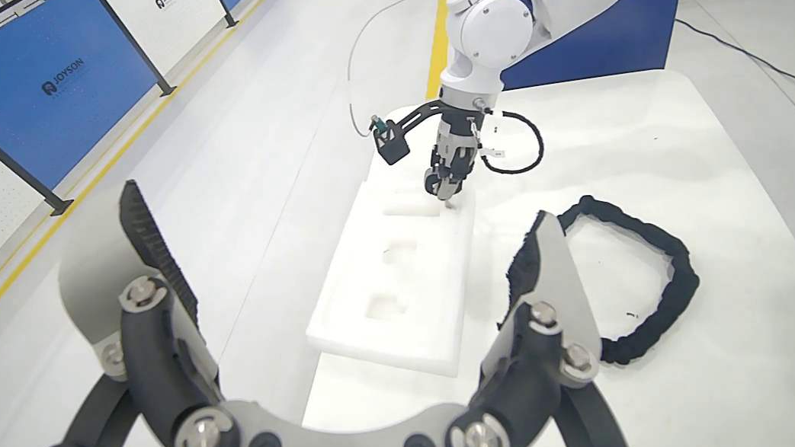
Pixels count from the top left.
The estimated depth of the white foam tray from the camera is 512 mm.
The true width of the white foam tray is 199 mm.
